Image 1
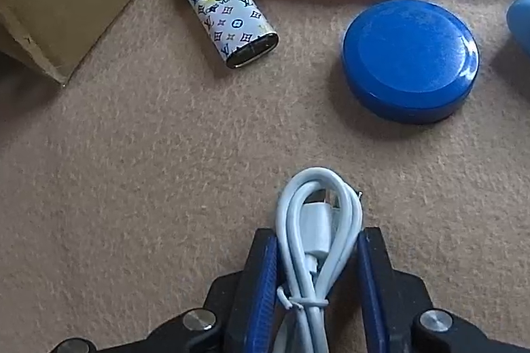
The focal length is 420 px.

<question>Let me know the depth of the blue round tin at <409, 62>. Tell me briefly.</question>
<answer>Approximately 14.1 cm.</answer>
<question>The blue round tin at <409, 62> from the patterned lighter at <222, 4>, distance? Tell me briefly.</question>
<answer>I get 8.0 cm.</answer>
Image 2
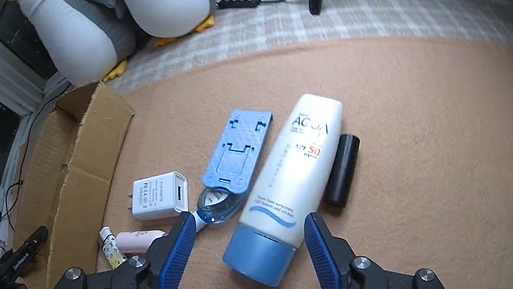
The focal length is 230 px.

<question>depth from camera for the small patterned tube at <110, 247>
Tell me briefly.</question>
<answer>19.1 cm.</answer>
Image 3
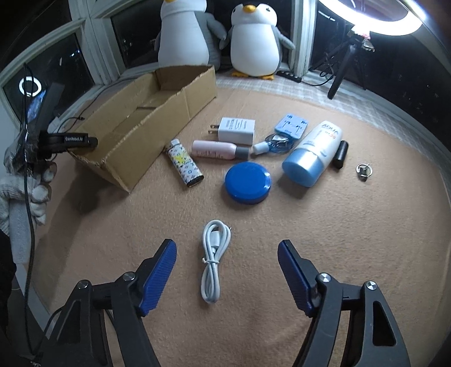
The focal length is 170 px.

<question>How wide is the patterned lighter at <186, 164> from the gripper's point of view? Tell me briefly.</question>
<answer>About 2.3 cm.</answer>
